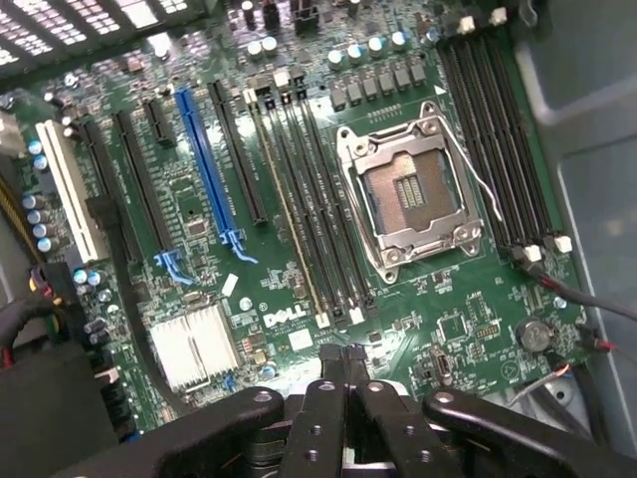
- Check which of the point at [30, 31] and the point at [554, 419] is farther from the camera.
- The point at [554, 419].
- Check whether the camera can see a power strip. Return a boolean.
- False
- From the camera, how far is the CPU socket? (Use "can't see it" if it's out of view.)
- 9.8 inches.
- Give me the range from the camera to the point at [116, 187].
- 9.5 inches.
